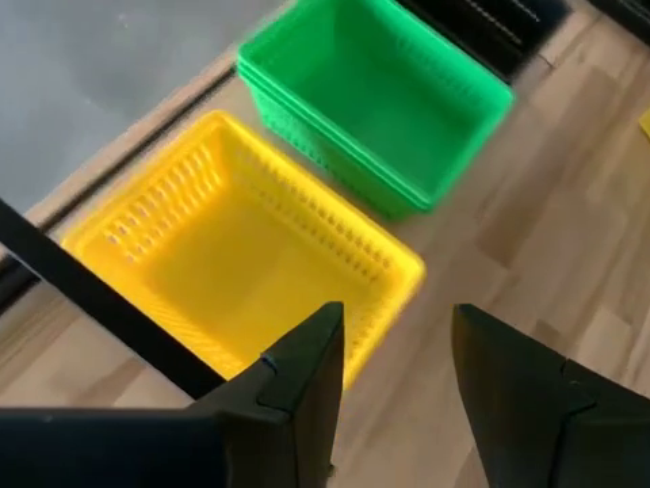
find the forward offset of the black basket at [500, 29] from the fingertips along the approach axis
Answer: 0.333 m
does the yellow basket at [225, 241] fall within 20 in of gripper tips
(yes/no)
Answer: Yes
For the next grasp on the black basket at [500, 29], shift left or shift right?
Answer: Right
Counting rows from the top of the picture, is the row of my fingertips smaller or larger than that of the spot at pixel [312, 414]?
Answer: Smaller
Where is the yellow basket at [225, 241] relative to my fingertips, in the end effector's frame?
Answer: 0.102 m left, then 0.038 m down, then 0.171 m forward
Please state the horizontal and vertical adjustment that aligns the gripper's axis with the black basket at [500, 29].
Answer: 0.108 m right, then 0.106 m up
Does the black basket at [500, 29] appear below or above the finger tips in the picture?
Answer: Above
